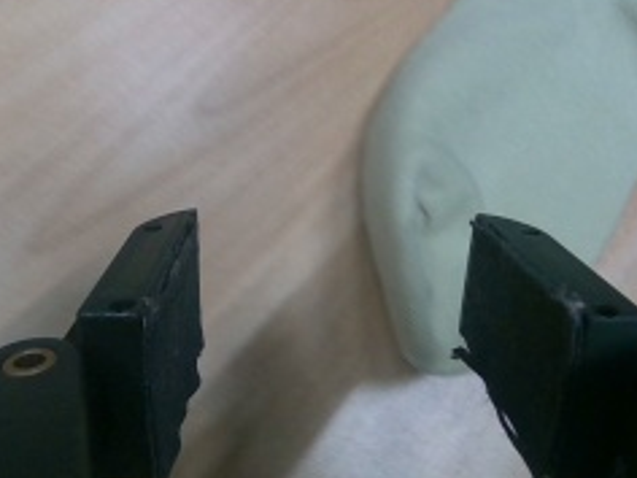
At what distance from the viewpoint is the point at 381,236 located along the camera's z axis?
134mm

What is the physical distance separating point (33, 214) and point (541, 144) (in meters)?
0.131

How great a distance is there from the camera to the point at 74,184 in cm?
12.6

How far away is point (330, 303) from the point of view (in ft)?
0.443

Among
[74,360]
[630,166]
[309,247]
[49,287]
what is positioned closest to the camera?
[74,360]

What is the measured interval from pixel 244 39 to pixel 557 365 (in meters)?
0.114

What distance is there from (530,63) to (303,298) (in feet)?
0.322

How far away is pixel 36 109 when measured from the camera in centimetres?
13.0

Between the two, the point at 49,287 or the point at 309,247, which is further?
the point at 309,247

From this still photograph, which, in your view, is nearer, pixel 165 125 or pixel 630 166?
pixel 165 125

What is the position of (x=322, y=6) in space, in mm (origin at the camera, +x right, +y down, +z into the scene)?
(1, -65, 164)

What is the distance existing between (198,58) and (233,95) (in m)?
0.014

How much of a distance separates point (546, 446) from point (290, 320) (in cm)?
6.4

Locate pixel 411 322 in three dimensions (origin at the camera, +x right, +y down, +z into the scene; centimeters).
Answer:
(2.0, 1.8, 13.1)

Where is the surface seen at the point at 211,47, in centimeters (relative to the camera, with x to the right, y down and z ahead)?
(-2.8, -4.9, 14.9)

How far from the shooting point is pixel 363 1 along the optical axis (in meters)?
0.169

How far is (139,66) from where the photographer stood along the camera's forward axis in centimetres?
14.1

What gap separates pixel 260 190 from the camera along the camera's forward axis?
0.457 feet

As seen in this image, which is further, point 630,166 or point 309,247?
point 630,166

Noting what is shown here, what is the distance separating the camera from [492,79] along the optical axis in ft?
0.539

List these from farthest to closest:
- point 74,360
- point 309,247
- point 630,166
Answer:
1. point 630,166
2. point 309,247
3. point 74,360

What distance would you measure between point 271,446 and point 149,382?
0.183ft

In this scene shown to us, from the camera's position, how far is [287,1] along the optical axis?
0.527ft
